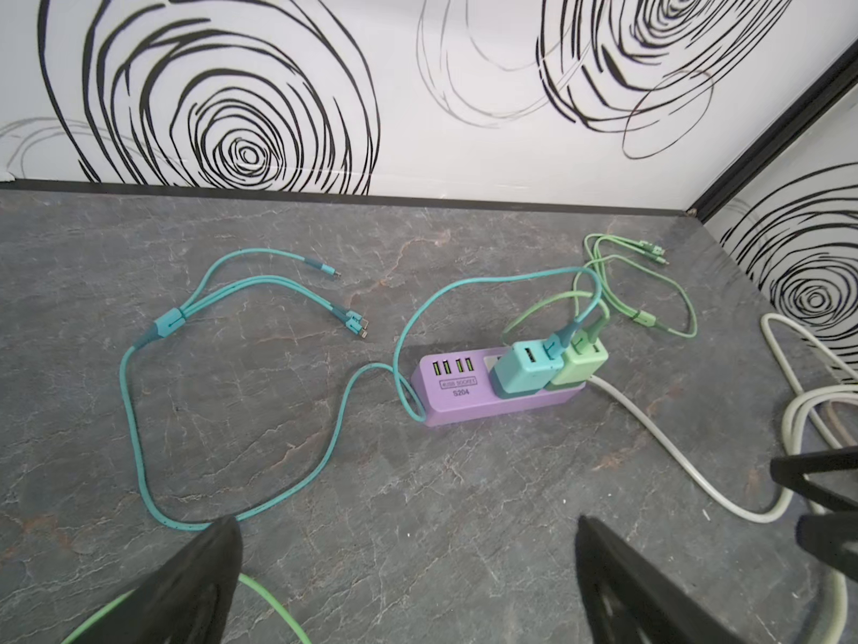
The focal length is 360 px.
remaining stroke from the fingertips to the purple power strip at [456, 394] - 7in
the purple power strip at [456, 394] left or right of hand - right
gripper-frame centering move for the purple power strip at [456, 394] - right 2in / down 4in
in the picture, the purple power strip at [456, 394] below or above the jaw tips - above
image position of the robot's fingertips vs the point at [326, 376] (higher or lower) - lower
